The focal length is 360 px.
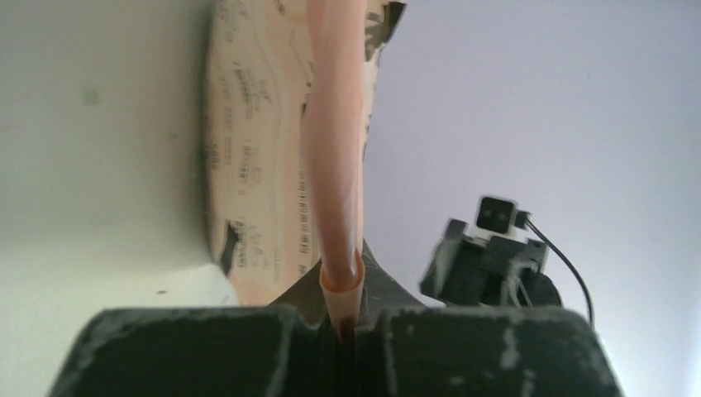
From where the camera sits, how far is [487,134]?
734 millimetres

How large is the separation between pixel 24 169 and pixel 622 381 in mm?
1037

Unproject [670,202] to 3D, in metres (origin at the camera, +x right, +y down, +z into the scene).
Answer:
(0.664, 0.005, 0.733)

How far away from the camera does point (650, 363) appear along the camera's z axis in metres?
0.762

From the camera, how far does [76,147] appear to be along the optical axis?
15.3 centimetres

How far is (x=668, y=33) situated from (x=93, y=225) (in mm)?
994

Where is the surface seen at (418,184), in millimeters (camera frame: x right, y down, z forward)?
(139, -33, 745)

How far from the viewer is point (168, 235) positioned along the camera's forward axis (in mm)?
239

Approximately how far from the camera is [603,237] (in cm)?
74.3

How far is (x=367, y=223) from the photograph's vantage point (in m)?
0.754

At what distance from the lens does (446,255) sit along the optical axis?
361 mm

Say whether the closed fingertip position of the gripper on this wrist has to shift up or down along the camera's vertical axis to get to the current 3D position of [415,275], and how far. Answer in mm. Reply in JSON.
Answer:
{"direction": "down", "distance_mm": 142}

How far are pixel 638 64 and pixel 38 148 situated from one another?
3.105 feet

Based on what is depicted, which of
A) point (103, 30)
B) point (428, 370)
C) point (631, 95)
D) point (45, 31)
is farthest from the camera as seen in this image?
point (631, 95)

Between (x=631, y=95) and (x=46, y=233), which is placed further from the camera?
(x=631, y=95)

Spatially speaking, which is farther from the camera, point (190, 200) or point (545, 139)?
point (545, 139)

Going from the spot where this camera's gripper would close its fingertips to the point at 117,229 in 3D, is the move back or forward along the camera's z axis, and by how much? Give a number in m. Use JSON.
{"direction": "forward", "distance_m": 0.038}

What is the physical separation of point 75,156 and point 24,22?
0.173ft

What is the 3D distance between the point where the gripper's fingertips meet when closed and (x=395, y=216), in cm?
61.0

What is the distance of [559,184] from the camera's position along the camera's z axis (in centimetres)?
73.7

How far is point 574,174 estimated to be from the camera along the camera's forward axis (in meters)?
0.735

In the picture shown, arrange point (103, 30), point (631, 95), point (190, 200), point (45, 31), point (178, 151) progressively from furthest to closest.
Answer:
point (631, 95), point (190, 200), point (178, 151), point (103, 30), point (45, 31)

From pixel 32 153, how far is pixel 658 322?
103.4 cm

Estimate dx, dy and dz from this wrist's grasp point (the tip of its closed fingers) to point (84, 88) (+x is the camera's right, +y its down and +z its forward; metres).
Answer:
(-0.116, -0.067, 0.004)

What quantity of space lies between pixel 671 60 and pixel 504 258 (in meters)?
0.678

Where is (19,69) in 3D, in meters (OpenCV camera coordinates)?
(-0.118, -0.046, 0.125)
